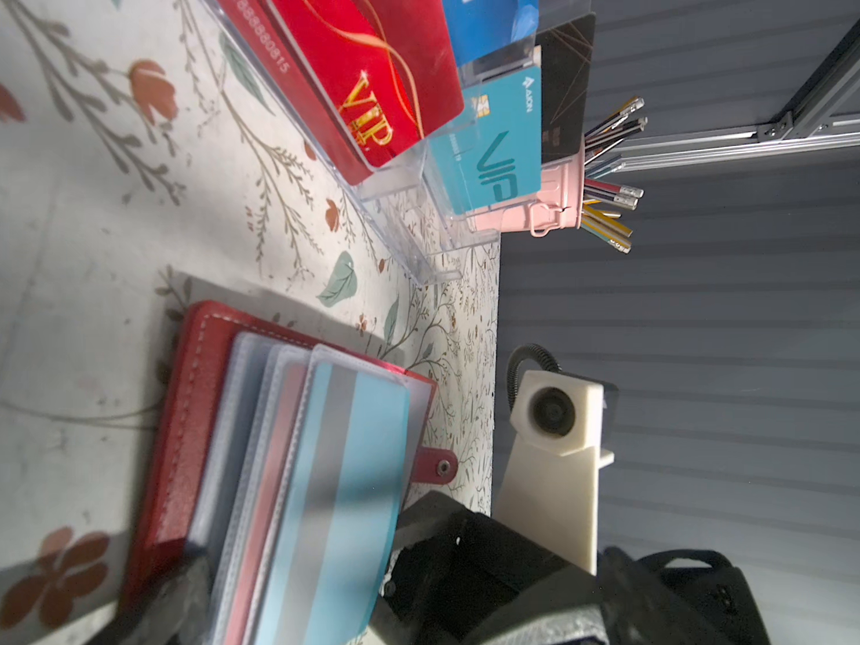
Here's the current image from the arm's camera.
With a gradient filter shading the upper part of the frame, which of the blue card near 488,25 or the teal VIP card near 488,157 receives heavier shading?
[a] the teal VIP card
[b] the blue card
[b]
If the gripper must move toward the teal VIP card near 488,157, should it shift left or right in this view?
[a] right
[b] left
[a]
